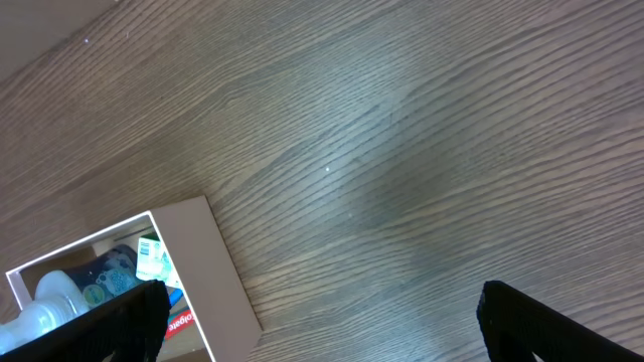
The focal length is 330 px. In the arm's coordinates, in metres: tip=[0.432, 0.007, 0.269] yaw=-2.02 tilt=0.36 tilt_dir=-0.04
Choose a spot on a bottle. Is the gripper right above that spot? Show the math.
Bottle: at (76, 288)
Spot straight below the gripper: (357, 186)
Gap right in the picture ≈ -0.282 m
Gap up in the picture ≈ -0.103 m
Picture right, in the arm's axes = (cos(yaw), sin(yaw)) = (cos(-2.02), sin(-2.02)) = (-0.434, -0.901)
Picture up, in the arm's axes = (-sin(yaw), cos(yaw)) = (0.901, -0.434)
Move = gap right · picture right + gap up · picture up = -0.282 · (-0.434, -0.901) + (-0.103) · (0.901, -0.434) = (0.030, 0.299) m
Goal = tip + move = (0.432, 0.007) + (0.030, 0.299) = (0.462, 0.306) m
Distance to move = √(0.030² + 0.299²) = 0.301 m
Lined up (within 0.02 m)? 0.301 ≥ 0.02, so no
